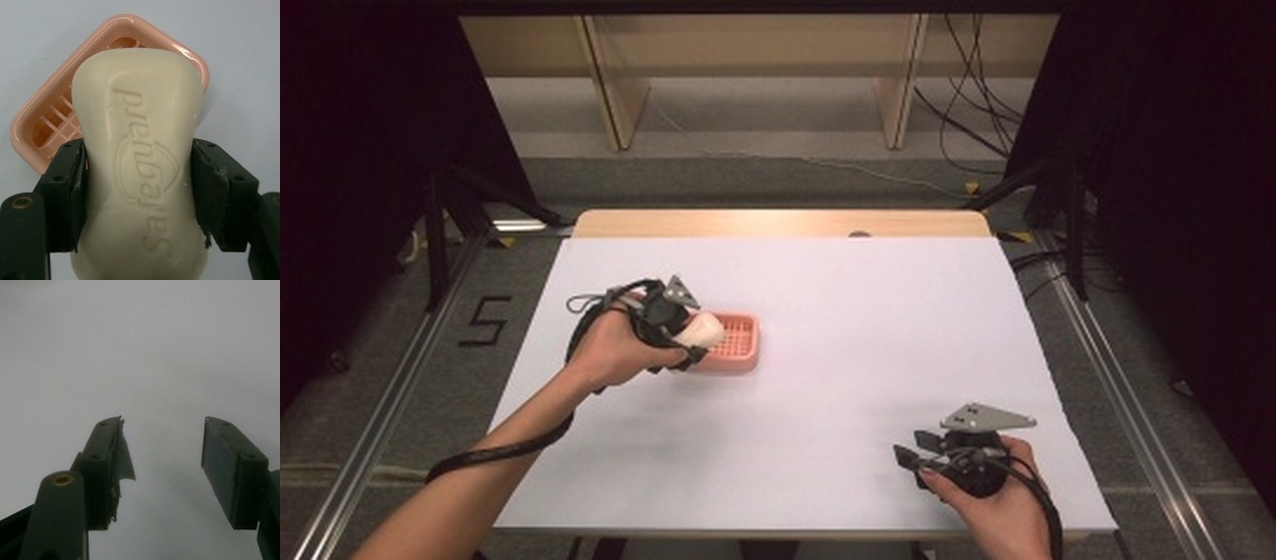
camera to the single cream soap bar at 140,153 distance pls
Report lengths in cm. No need to be exact. Spell it out.
eight centimetres
how far is it the surface at 105,62 to the single cream soap bar at 140,153
Report lengths in cm. No need to be exact. Spell it out.
three centimetres
which is deeper the surface at 193,263 or the surface at 251,124
the surface at 251,124
What's the camera's distance to the surface at 256,101? Report lengths in cm. No need to be exact. Spell it out.
nineteen centimetres
How far off is the surface at 251,124 from the surface at 193,263? Report lengths in cm. No need to be exact. Spell it out.
thirteen centimetres
what is distance of the surface at 105,62 to the camera
Report lengths in cm. No need to be exact. Spell it out.
nine centimetres
Please tell me the depth of the surface at 232,183 as seen from the camera. Report lengths in cm. No need to be exact. Spell it out.
seven centimetres
